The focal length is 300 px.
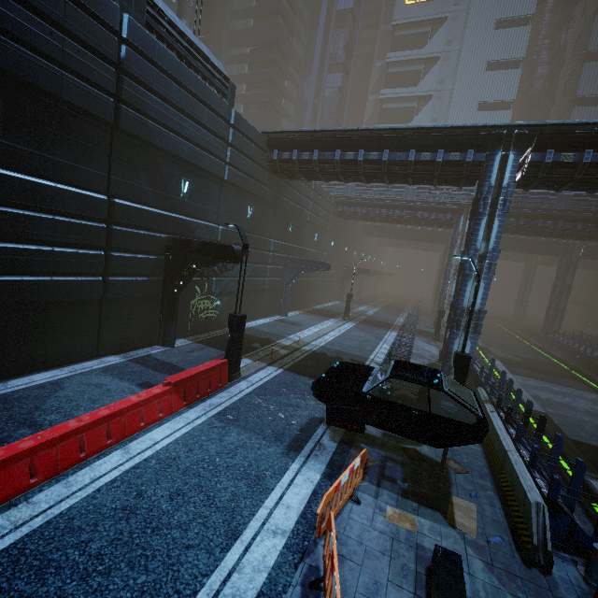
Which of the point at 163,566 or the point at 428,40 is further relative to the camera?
the point at 428,40

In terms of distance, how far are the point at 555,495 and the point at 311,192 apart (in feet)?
81.4

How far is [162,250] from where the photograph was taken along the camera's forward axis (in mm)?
12891

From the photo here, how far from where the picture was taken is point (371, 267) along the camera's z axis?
60.8 metres

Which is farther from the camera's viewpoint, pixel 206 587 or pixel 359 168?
pixel 359 168

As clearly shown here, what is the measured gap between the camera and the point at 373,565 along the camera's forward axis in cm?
492

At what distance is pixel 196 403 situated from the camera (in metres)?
9.18

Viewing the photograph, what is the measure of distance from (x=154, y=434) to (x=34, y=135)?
8.91 m

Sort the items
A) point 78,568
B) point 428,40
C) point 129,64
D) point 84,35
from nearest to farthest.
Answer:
point 78,568 < point 84,35 < point 129,64 < point 428,40

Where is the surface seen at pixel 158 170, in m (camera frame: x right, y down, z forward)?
(-5.75, -5.26, 12.23)

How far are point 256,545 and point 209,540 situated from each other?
0.77 meters

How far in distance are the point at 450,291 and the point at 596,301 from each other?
44.4 meters

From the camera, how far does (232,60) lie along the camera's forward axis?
45812mm

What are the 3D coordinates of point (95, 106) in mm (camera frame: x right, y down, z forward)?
(-6468, -6111, 9516)

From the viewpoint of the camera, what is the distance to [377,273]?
1994 inches

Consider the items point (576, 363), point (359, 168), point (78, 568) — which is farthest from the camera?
point (576, 363)

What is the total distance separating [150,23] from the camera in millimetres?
11070

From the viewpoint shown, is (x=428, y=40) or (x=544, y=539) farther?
(x=428, y=40)

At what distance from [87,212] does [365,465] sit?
11.2m

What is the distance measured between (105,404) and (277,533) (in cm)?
606

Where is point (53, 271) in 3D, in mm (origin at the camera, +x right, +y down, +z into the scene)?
(-7626, -857, 9297)

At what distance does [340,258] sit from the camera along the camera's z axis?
38.7m

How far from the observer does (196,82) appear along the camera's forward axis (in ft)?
42.3
